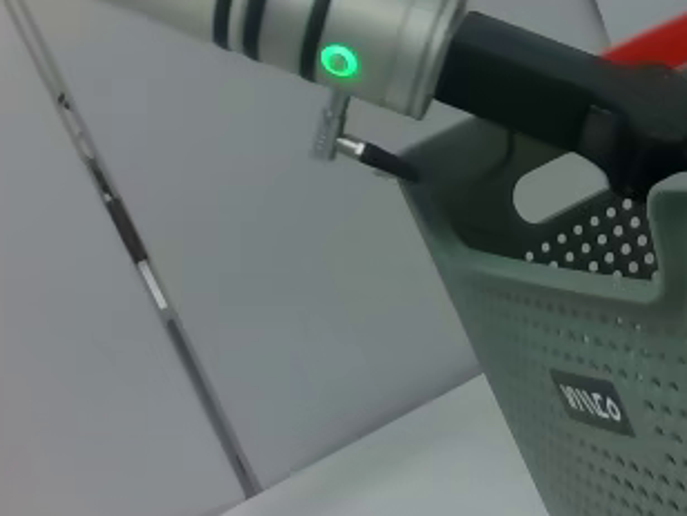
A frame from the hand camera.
Comparing how far pixel (x=520, y=345) and pixel (x=219, y=356) are from the camera, the farther is pixel (x=219, y=356).
Comparing how far pixel (x=177, y=483) and pixel (x=467, y=177) are from the camera, the farther is pixel (x=177, y=483).
From pixel (x=335, y=467) to pixel (x=177, y=483) it is 4.2 inches.
The real-world distance between pixel (x=92, y=445) and pixel (x=219, y=356) is approximately 3.8 inches.
A string stretched from pixel (x=520, y=345) to pixel (x=467, y=177) would measure 5.2 inches.
The distance between the lens and pixel (x=250, y=501) is 35.3 inches.
